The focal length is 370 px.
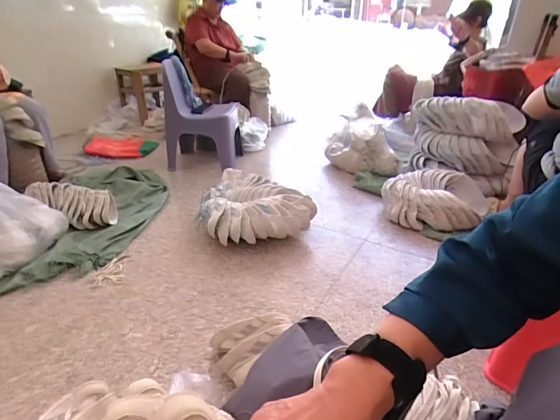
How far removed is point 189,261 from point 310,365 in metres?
1.03

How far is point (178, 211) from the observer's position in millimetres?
1719

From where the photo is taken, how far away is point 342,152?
2131mm

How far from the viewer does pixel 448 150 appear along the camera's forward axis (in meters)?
1.85

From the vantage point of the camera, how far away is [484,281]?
312 millimetres

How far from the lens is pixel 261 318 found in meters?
0.97

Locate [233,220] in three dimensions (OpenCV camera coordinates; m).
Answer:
(-0.178, 0.039, 1.404)

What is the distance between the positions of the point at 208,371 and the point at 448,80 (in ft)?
7.99

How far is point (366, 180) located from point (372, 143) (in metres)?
0.23

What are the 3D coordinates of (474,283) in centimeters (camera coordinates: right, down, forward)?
(16.6, 6.3, 31.5)

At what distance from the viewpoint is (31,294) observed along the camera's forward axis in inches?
47.36

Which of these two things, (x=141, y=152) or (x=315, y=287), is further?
(x=141, y=152)

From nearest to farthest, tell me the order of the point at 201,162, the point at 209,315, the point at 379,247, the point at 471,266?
the point at 471,266, the point at 209,315, the point at 379,247, the point at 201,162

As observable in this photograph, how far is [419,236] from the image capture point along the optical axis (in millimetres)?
1597

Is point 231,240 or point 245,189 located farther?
point 245,189

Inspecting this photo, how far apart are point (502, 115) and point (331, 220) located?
1.02m

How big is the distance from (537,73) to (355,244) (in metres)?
1.37

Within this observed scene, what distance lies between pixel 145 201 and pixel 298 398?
1.63 metres

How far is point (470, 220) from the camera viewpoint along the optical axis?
160.4 centimetres

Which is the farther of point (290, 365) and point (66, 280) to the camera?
point (66, 280)

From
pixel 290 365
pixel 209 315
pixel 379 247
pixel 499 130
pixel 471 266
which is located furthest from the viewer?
pixel 499 130

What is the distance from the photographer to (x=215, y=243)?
1467mm

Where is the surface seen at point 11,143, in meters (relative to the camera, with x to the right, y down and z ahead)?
(-1.214, -0.300, 1.666)
